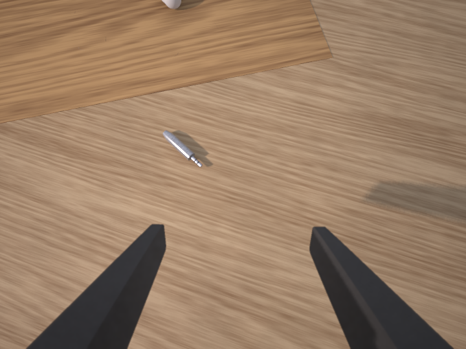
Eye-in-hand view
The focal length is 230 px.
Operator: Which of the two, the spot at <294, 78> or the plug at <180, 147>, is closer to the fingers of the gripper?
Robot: The plug at <180, 147>.
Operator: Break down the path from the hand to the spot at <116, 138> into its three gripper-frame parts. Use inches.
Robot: The move is 4.8in left, 1.0in up and 5.1in forward.
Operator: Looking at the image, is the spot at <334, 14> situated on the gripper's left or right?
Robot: For the spot at <334, 14>, it's right.
